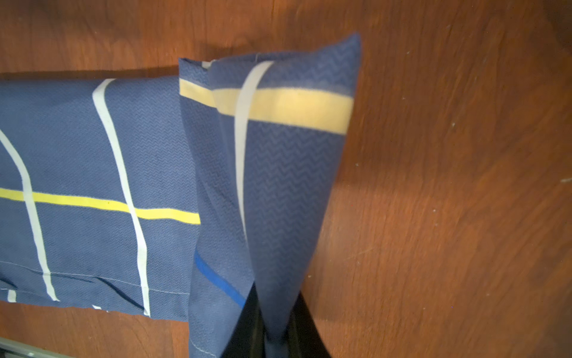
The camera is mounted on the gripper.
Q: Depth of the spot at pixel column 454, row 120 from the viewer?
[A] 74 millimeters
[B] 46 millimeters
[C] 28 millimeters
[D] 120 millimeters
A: [D] 120 millimeters
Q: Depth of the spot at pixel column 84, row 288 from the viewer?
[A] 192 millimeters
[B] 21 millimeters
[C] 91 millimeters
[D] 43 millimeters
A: [A] 192 millimeters
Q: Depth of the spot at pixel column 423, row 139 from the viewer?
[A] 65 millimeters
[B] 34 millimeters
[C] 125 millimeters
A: [C] 125 millimeters
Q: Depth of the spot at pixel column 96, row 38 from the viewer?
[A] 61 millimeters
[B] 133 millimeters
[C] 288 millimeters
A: [B] 133 millimeters
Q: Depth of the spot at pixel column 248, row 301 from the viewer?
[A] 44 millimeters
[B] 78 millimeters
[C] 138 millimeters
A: [B] 78 millimeters
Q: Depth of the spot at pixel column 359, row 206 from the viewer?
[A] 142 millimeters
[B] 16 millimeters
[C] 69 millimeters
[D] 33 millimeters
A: [A] 142 millimeters
